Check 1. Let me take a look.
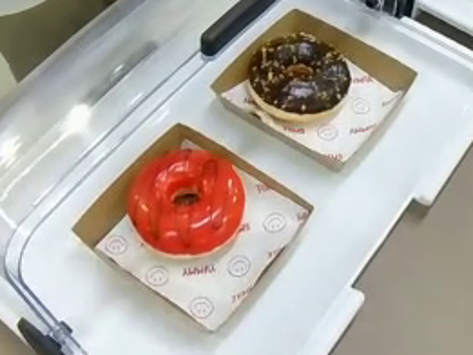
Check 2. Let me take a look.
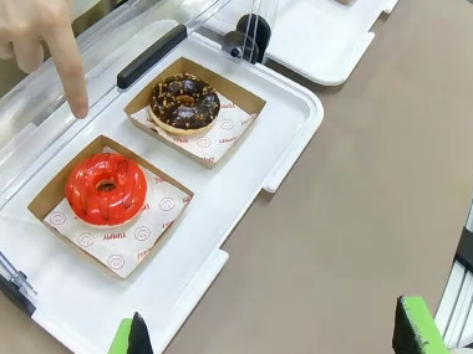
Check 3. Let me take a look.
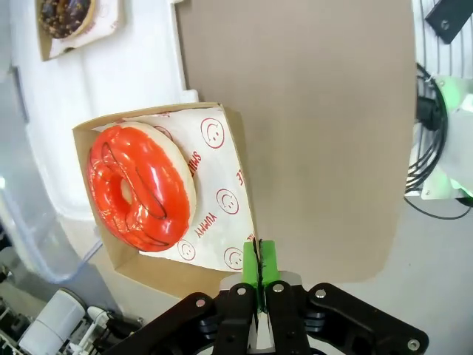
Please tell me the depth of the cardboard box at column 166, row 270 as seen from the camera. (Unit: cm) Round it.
22
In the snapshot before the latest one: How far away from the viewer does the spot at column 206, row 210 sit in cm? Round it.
53
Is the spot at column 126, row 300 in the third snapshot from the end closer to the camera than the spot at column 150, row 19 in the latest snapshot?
No.
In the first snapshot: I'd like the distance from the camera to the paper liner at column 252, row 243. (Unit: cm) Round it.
52
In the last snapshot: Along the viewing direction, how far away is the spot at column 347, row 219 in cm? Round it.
34
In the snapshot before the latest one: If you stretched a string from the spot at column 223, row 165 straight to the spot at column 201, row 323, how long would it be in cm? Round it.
20
